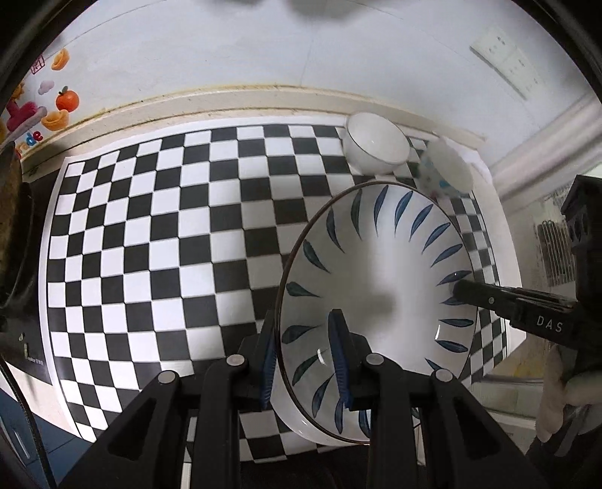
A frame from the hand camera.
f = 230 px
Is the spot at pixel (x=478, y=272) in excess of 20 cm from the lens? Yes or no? yes
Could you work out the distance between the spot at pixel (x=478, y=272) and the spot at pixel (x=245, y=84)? 53.5 cm
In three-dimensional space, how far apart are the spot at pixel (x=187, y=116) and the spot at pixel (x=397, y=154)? 35.7 cm
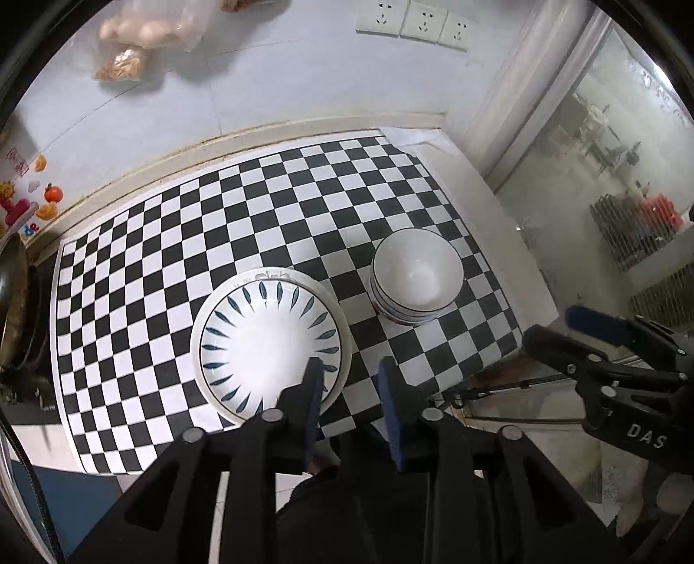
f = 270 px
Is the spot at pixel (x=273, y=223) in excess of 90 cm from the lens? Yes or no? no
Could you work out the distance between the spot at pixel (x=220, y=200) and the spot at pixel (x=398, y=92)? 43.2 cm
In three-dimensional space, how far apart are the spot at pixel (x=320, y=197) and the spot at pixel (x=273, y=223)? 9.4 cm
